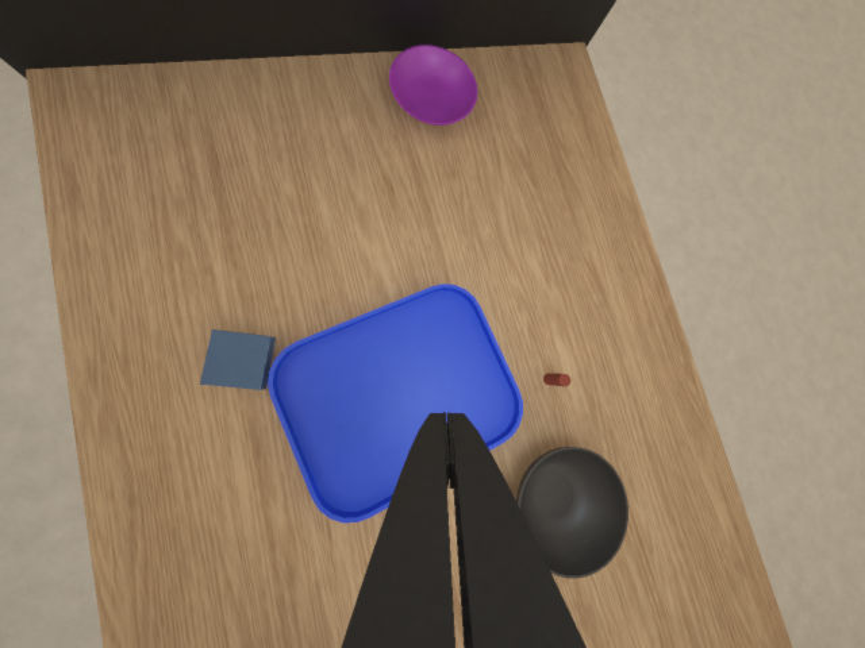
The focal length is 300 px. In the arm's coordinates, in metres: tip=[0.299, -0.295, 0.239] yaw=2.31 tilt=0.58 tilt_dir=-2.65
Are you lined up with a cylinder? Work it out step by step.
Cylinder: pixel (557, 380)
Spot straight below the gripper: (406, 390)
Error right in the picture ≈ 0.210 m
Error up in the picture ≈ 0.018 m
Picture right, in the arm's axes = (cos(yaw), sin(yaw)) = (cos(2.31), sin(2.31)) = (-0.674, 0.739)
Picture up, in the arm's axes = (-sin(yaw), cos(yaw)) = (-0.739, -0.674)
Move = error right × picture right + error up × picture up = 0.210 × (-0.674, 0.739) + 0.018 × (-0.739, -0.674) = (-0.155, 0.143) m
Goal = tip + move = (0.299, -0.295) + (-0.155, 0.143) = (0.144, -0.152) m
Distance to move = √((-0.155)² + 0.143²) = 0.211 m
Lined up (within 0.02 m)? 0.211 ≥ 0.02, so no
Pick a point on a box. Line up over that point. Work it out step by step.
Box: pixel (238, 359)
Spot straight below the gripper: (406, 390)
Error right in the picture ≈ -0.213 m
Error up in the picture ≈ 0.038 m
Picture right, in the arm's axes = (cos(yaw), sin(yaw)) = (cos(2.31), sin(2.31)) = (-0.674, 0.739)
Picture up, in the arm's axes = (-sin(yaw), cos(yaw)) = (-0.739, -0.674)
Move = error right × picture right + error up × picture up = -0.213 × (-0.674, 0.739) + 0.038 × (-0.739, -0.674) = (0.115, -0.183) m
Goal = tip + move = (0.299, -0.295) + (0.115, -0.183) = (0.414, -0.478) m
Distance to move = √(0.115² + (-0.183)²) = 0.216 m
Lined up already (within 0.02 m)? 0.216 ≥ 0.02, so no
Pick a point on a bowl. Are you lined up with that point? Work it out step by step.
Bowl: pixel (575, 510)
Spot straight below the gripper: (406, 390)
Error right in the picture ≈ 0.250 m
Error up in the picture ≈ -0.170 m
Picture right, in the arm's axes = (cos(yaw), sin(yaw)) = (cos(2.31), sin(2.31)) = (-0.674, 0.739)
Picture up, in the arm's axes = (-sin(yaw), cos(yaw)) = (-0.739, -0.674)
Move = error right × picture right + error up × picture up = 0.250 × (-0.674, 0.739) + (-0.170) × (-0.739, -0.674) = (-0.043, 0.299) m
Goal = tip + move = (0.299, -0.295) + (-0.043, 0.299) = (0.256, 0.004) m
Distance to move = √((-0.043)² + 0.299²) = 0.302 m
Lined up (within 0.02 m)? 0.302 ≥ 0.02, so no
